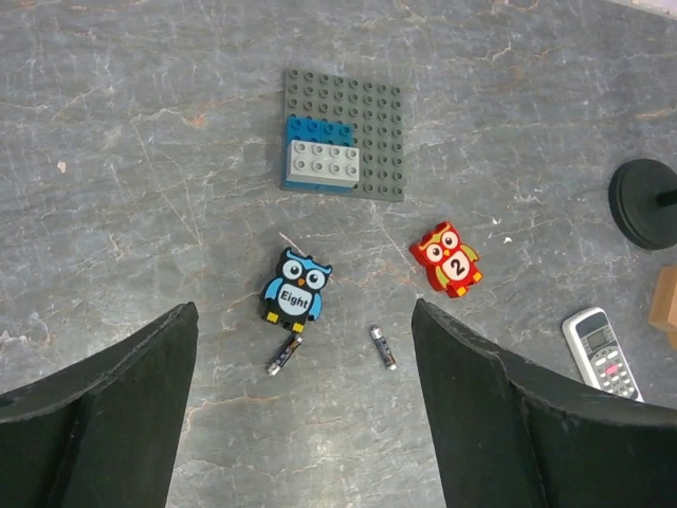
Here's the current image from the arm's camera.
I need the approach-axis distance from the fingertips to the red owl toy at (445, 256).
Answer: The red owl toy at (445, 256): 21.1 cm.
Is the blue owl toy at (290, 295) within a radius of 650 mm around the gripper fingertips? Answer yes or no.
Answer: yes
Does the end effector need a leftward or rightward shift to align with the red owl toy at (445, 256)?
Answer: My answer: right.
